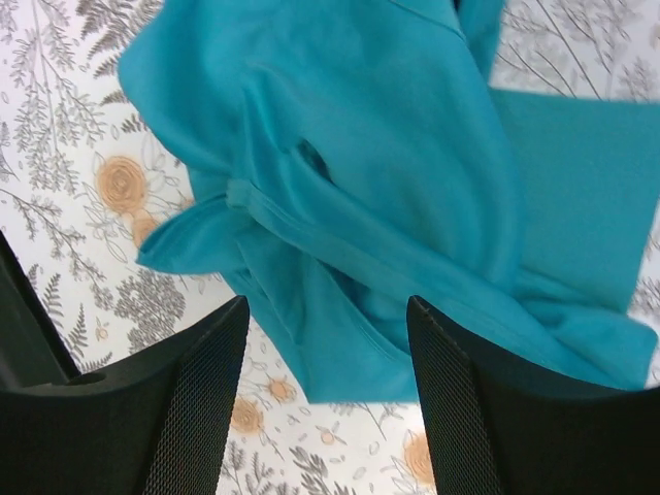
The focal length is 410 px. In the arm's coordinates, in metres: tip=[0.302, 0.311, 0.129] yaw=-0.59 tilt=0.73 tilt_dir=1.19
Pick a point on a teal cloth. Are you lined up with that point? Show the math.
Teal cloth: at (365, 177)
Spot straight below the gripper: (347, 274)
Offset right in the picture ≈ 0.008 m
Offset up in the picture ≈ 0.047 m
Picture right, in the arm's axes = (cos(yaw), sin(yaw)) = (cos(-0.59), sin(-0.59)) = (0.831, -0.556)
Picture up, in the arm's axes = (-sin(yaw), cos(yaw)) = (0.556, 0.831)
Move = offset right * picture right + offset up * picture up = 0.008 * (0.831, -0.556) + 0.047 * (0.556, 0.831) = (0.033, 0.035) m
Target = tip + move = (0.302, 0.311) + (0.033, 0.035) = (0.335, 0.346) m
Distance to move = sqrt(0.033^2 + 0.035^2) = 0.048 m
Lined up (within 0.02 m)? 0.048 >= 0.02, so no
